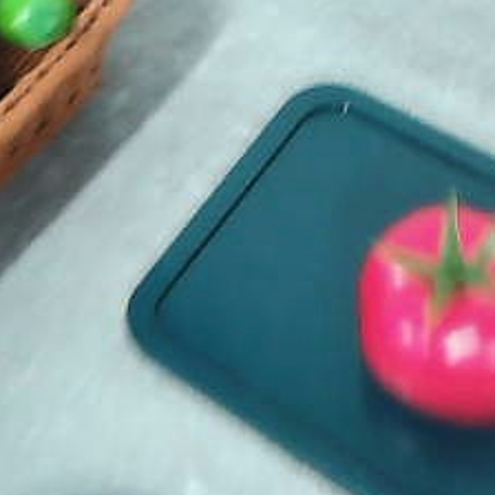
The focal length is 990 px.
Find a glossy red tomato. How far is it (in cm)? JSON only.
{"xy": [469, 308], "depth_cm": 34.6}
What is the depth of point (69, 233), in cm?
46.5
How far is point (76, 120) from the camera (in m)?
0.491
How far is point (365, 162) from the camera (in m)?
0.454
